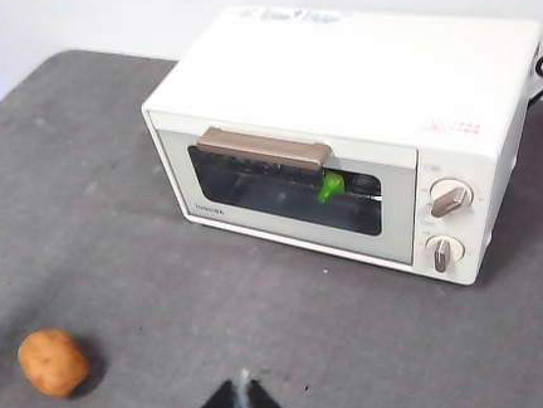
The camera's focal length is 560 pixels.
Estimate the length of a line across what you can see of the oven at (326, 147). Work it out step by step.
Physical size ≈ 26.0 cm
Opposite edges: (306, 246), (353, 15)
Size in the image = √((353 − 306)² + (246 − 15)²) = 236 px
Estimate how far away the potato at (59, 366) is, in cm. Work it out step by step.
Physical size ≈ 8.2 cm
Opposite edges: (27, 334), (78, 385)
Size in the image = √((78 − 27)² + (385 − 334)²) = 72 px
Depth = focal length × physical size ÷ size in the image = 560 × 8.2 ÷ 72 = 63.8 cm
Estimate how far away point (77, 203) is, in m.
0.833
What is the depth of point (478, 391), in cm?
55.4
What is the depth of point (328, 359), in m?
0.604
